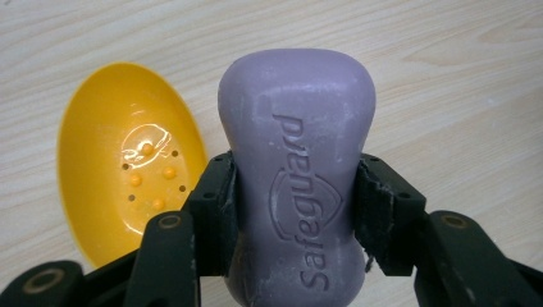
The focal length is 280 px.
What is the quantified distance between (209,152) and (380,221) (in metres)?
0.155

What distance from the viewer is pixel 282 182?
0.078m

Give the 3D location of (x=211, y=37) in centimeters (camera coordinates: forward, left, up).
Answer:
(21.9, 4.7, 9.2)

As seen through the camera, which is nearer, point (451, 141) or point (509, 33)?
point (451, 141)

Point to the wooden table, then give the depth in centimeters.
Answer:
(461, 77), 25.7 centimeters

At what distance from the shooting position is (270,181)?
7.9 cm

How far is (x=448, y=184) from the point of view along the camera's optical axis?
241 mm

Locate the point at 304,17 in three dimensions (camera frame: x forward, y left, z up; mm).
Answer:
(235, -28, 116)

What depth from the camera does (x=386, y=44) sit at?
0.810 feet

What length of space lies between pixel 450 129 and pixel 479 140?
0.104ft

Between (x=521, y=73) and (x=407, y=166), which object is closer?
(x=407, y=166)

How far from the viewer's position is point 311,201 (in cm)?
7.8

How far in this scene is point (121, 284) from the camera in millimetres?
63

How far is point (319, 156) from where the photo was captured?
76 mm

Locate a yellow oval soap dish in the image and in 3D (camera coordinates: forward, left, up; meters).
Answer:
[121,166], at (0.176, 0.096, -0.008)

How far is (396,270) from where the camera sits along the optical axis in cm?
7.3

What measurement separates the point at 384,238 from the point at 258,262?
3.6cm

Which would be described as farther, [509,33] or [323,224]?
[509,33]

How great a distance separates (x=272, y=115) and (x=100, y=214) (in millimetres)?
139
